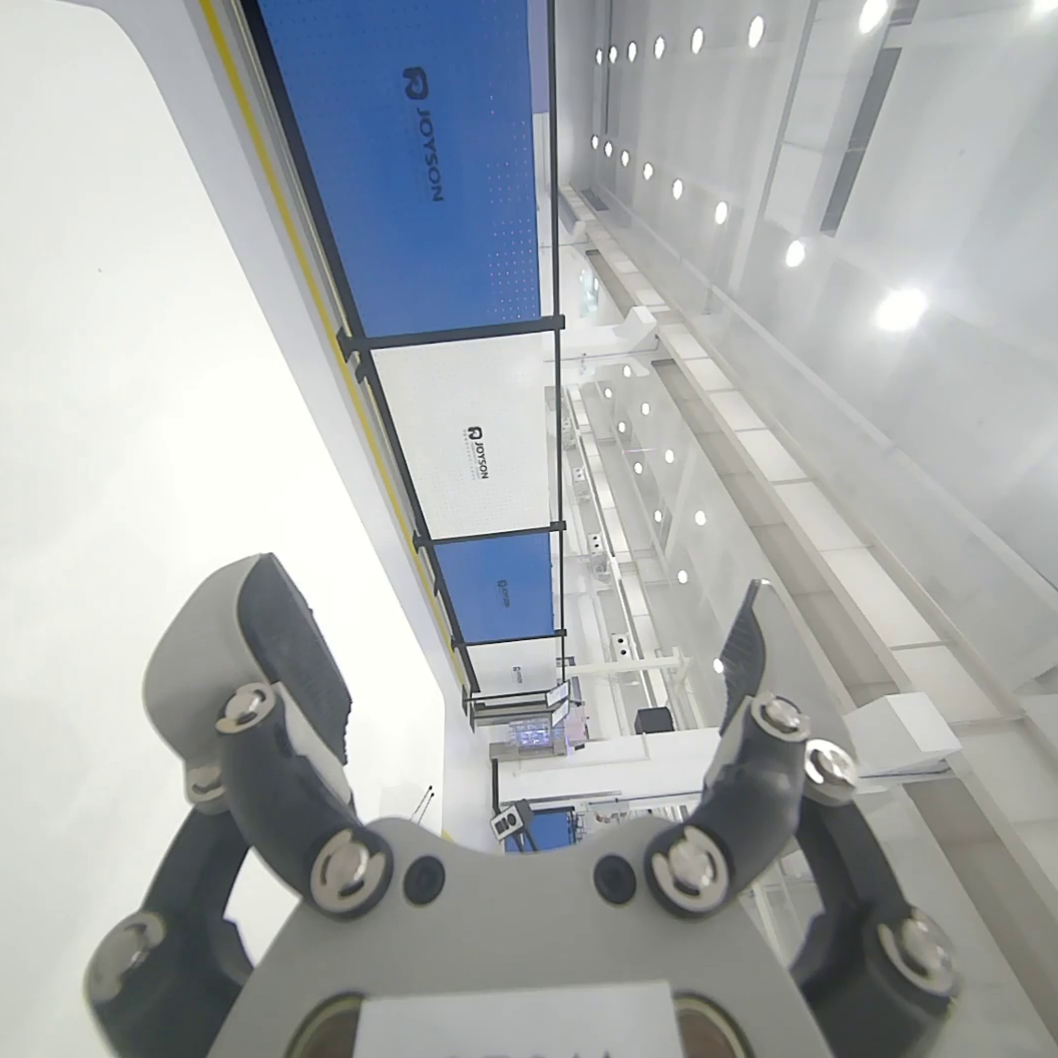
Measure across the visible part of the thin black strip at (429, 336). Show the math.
True size ≈ 103.3 cm
Edge pixels: (348, 346), (564, 322)
Apparent size = √((564 − 348)² + (346 − 322)²) = 217 px
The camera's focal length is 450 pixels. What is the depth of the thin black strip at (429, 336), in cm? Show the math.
Depth = focal length × true size / apparent size = 450 × 103.3 / 217 = 214.2 cm
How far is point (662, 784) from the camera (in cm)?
382.3
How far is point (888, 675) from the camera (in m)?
3.191
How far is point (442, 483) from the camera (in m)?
2.701
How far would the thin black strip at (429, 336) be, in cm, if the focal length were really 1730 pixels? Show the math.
Depth = focal length × true size / apparent size = 1730 × 103.3 / 217 = 823.5 cm
